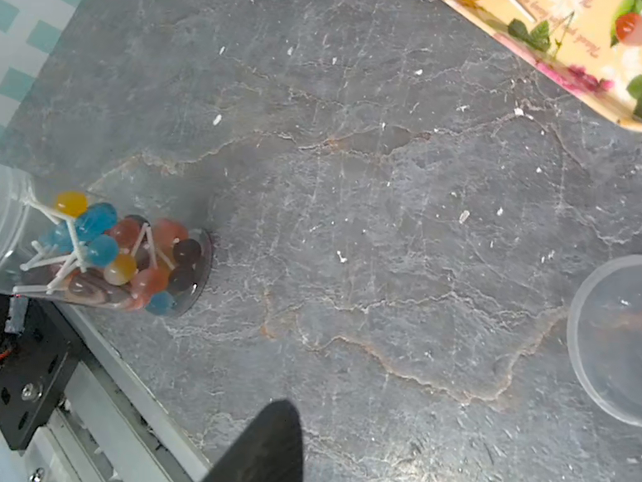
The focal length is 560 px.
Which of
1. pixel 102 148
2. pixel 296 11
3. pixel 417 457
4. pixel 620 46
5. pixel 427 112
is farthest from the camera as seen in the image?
pixel 102 148

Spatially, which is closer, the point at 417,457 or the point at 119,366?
the point at 417,457

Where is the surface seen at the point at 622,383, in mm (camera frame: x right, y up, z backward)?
(109, -49, -194)

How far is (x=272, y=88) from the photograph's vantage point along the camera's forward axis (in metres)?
0.39

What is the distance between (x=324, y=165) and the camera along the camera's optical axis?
33.8 cm

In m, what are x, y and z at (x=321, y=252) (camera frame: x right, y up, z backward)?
(0.003, -0.004, -0.323)

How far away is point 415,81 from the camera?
30.4 centimetres

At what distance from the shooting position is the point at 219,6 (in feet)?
1.54

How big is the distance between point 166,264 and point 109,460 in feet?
0.38

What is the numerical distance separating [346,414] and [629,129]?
0.585 ft

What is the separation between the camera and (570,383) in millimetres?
214

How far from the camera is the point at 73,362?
0.45m

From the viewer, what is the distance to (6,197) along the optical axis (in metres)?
0.31

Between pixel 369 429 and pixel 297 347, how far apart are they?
0.06m

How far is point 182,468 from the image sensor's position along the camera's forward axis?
357 mm

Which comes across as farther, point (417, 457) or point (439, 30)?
point (439, 30)

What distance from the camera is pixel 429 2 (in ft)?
1.02

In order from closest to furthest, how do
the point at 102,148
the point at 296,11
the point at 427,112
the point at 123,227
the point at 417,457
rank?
the point at 417,457 → the point at 427,112 → the point at 123,227 → the point at 296,11 → the point at 102,148

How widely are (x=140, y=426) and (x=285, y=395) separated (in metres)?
0.12

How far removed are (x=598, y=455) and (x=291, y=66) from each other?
0.29 m

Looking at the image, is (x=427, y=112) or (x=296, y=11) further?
(x=296, y=11)

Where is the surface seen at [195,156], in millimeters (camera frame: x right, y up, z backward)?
(-84, 59, -430)

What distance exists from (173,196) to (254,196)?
3.32 inches
